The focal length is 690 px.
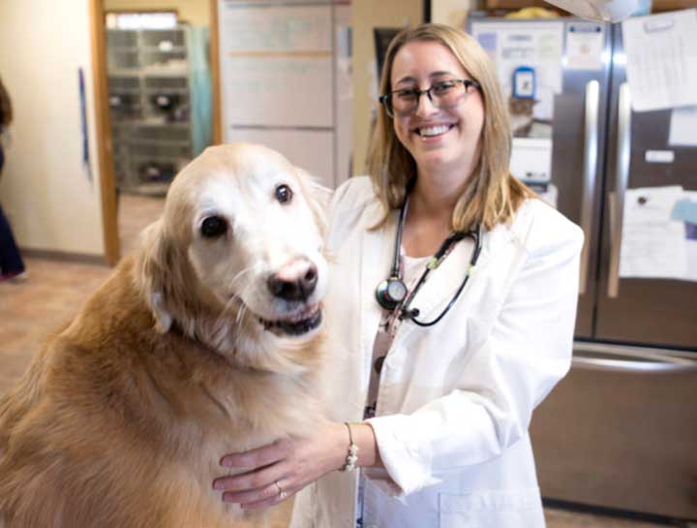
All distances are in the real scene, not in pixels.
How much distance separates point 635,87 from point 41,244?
5.21 metres

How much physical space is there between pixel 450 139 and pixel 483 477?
0.66 metres

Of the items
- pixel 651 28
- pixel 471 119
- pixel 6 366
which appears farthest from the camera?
pixel 6 366

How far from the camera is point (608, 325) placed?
249 centimetres

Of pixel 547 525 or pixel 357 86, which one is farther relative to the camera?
pixel 357 86

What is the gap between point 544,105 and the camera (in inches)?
95.3

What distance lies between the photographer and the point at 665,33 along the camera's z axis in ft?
7.43

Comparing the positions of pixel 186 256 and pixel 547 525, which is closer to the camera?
pixel 186 256

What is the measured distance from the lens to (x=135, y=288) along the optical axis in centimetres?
107

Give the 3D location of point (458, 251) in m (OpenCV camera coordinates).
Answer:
(0.22, -0.02, 1.35)

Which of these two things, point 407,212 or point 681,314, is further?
point 681,314

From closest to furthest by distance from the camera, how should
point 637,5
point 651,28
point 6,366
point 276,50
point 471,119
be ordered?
point 637,5
point 471,119
point 651,28
point 6,366
point 276,50

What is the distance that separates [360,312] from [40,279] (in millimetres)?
4766

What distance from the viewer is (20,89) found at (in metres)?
5.75

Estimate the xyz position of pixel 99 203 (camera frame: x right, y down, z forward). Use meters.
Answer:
(-2.07, -0.50, 5.72)

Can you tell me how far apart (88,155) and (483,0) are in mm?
4011

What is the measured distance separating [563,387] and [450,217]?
4.49 feet

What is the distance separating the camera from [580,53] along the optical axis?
2342mm

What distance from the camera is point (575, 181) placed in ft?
7.98

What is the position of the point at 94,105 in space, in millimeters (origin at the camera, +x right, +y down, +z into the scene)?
(-2037, -1273, 5520)

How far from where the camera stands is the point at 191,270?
1055 mm

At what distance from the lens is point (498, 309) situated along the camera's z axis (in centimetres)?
127

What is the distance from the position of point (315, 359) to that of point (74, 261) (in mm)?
5301
